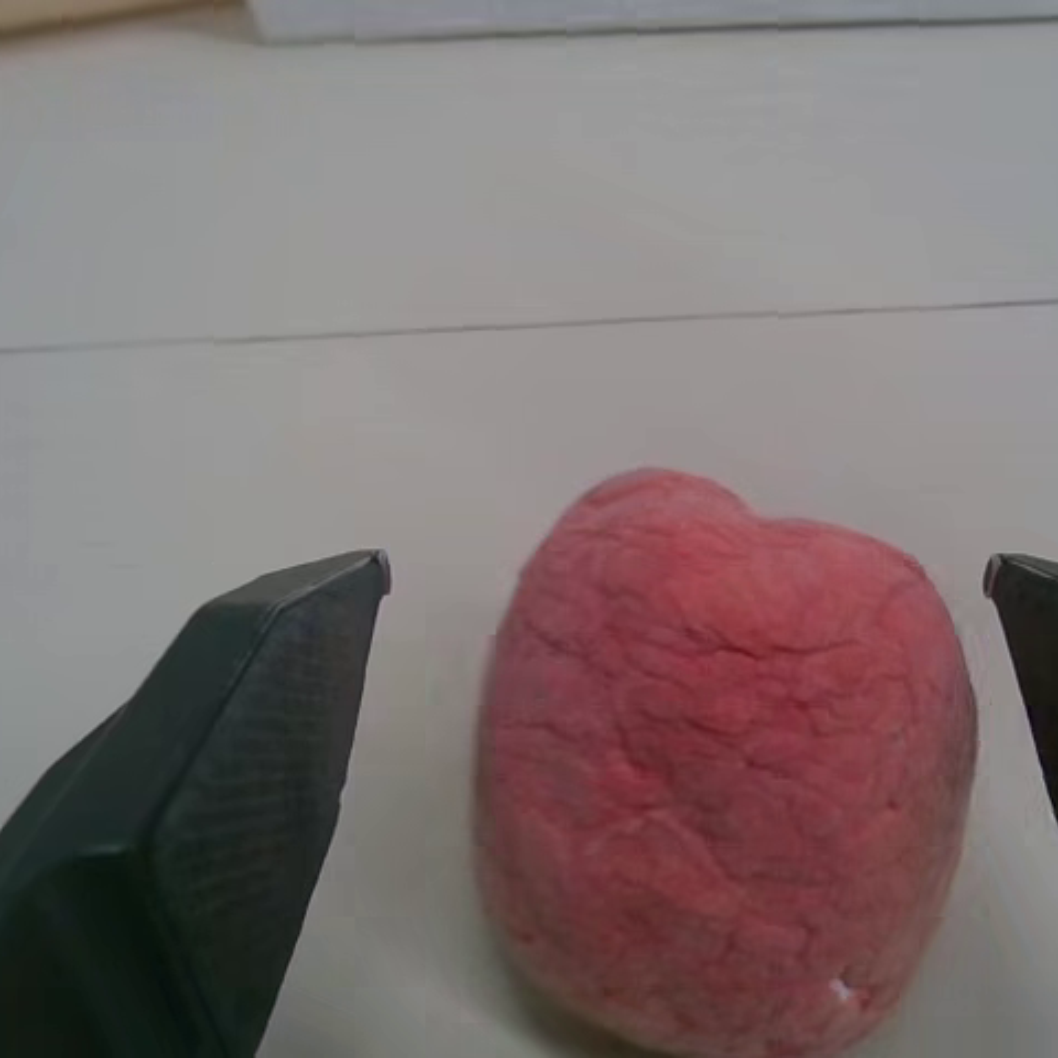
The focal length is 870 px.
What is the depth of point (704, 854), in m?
0.076
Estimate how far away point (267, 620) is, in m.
0.069
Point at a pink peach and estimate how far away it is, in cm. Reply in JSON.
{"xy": [728, 781], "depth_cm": 7.5}
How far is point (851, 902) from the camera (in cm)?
7.6
